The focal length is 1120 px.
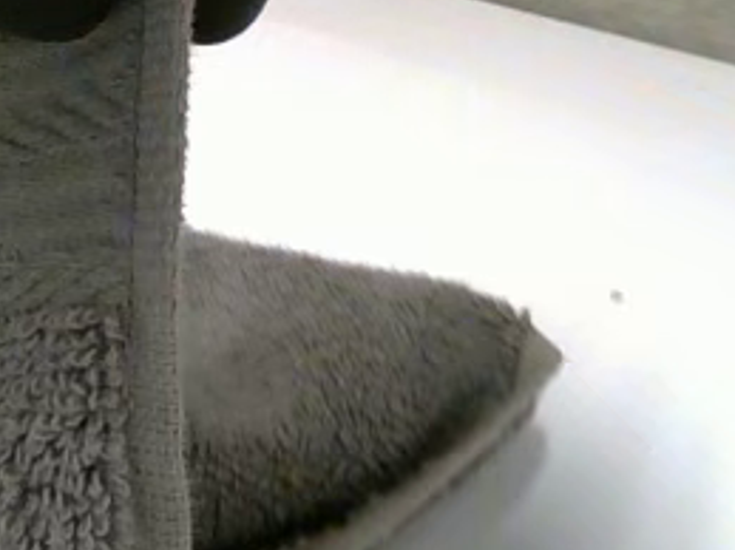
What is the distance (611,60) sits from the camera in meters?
0.599

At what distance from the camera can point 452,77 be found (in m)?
0.519

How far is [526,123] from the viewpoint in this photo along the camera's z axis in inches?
19.26

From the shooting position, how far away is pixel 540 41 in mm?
607

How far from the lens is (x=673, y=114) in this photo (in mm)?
540

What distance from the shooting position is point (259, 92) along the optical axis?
45.9 centimetres

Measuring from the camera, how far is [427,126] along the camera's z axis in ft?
1.515

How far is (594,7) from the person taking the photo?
66.1cm
